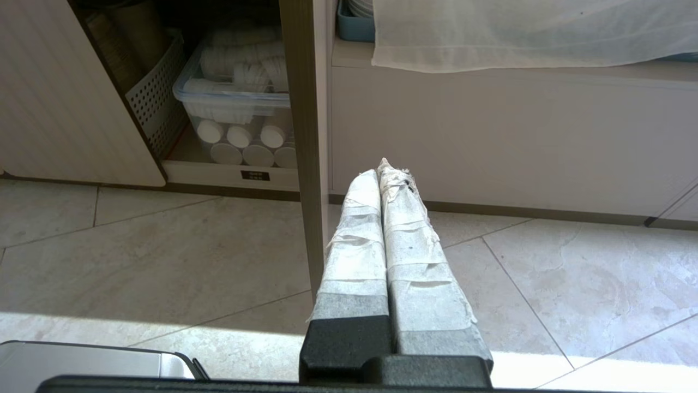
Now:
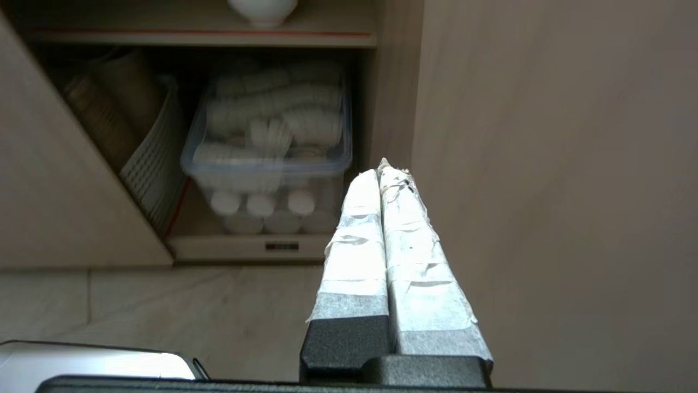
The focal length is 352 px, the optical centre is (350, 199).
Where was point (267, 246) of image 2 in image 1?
[243, 175]
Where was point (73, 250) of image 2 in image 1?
[85, 163]
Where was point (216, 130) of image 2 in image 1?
[207, 70]
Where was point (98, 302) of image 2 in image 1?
[103, 212]
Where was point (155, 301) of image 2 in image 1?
[148, 215]
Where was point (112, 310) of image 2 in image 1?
[112, 219]
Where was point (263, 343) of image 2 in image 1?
[232, 253]
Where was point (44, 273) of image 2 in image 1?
[62, 187]
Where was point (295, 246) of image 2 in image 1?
[267, 177]
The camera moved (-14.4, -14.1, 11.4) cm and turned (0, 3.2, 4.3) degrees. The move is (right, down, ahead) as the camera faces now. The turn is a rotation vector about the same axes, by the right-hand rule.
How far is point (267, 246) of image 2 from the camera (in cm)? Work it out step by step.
Match in image 1: (243, 175)
Lens distortion: small
Corrected for the turn = (243, 175) rotated by (0, -3.2, -4.3) degrees = (220, 184)
Parallax in y = 184 - 246 = -62 px
Pixels from centre = 184 - 199 = -15 px
Depth = (focal length * move down - pixels from centre * move ahead) / parallax = (352 * (-14.1) - (-15) * 11.4) / (-62) = (-4963.2 - (-171)) / (-62) = -4792.2 / (-62) = 77.3 cm
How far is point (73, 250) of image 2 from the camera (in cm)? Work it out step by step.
Match in image 1: (85, 163)
Lens distortion: small
Corrected for the turn = (85, 163) rotated by (0, -3.2, -4.3) degrees = (51, 183)
Parallax in y = 183 - 250 = -67 px
Pixels from centre = 183 - 199 = -16 px
Depth = (focal length * move down - pixels from centre * move ahead) / parallax = (352 * (-14.1) - (-16) * 11.4) / (-67) = (-4963.2 - (-182.4)) / (-67) = -4780.8 / (-67) = 71.4 cm
